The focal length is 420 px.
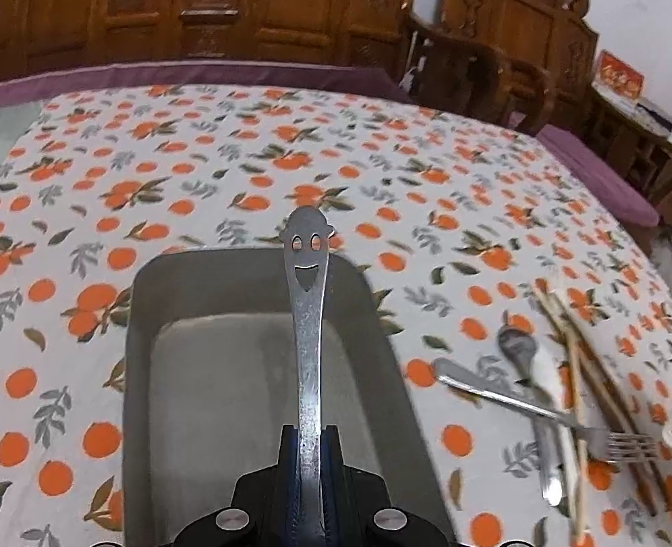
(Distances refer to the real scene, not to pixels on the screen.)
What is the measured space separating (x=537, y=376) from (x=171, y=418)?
0.238m

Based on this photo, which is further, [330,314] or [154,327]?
[330,314]

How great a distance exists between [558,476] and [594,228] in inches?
16.19

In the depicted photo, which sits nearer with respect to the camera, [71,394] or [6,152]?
[71,394]

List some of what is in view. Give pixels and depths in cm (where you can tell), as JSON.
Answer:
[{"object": "fork", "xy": [513, 399], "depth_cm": 25.2}, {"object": "steel spoon", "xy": [307, 308], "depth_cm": 12.3}, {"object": "grey rectangular tray", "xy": [139, 348]}, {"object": "orange-print tablecloth", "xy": [175, 173], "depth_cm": 36.3}]

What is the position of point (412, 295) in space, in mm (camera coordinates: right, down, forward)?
(57, 16, 306)

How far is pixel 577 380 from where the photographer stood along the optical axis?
277 mm

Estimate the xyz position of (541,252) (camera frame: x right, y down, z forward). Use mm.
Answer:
(219, -29, 406)

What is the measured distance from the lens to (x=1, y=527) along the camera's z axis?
123 millimetres

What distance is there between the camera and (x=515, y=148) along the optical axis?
645mm

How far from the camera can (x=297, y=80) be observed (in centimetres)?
98.8

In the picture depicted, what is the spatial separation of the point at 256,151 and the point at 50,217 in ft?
0.713

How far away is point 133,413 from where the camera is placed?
0.156 metres

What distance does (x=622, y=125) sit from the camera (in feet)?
3.892

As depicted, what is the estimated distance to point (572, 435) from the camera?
242 mm

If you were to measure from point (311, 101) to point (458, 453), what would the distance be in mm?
508

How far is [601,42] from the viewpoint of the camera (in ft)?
4.098
